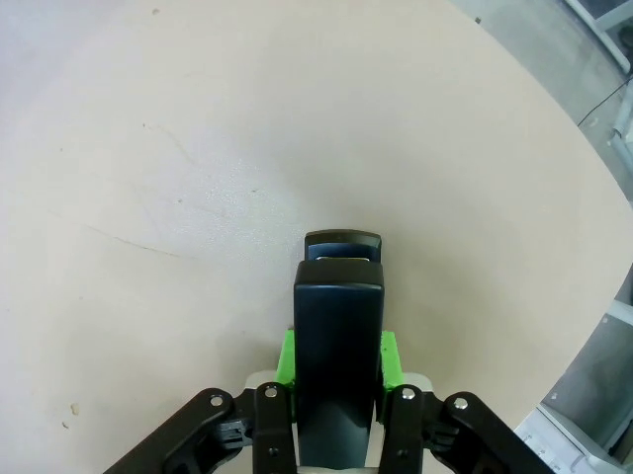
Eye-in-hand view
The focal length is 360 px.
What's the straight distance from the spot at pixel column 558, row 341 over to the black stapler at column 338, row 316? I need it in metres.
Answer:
0.152 m.
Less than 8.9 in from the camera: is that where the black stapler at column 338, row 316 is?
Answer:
Yes.
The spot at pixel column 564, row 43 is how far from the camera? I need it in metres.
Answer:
0.957 m.
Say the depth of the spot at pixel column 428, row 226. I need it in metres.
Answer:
0.163 m.
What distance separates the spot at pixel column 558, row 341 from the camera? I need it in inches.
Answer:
6.7 in.
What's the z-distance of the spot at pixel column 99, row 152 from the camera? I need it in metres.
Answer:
0.157 m.
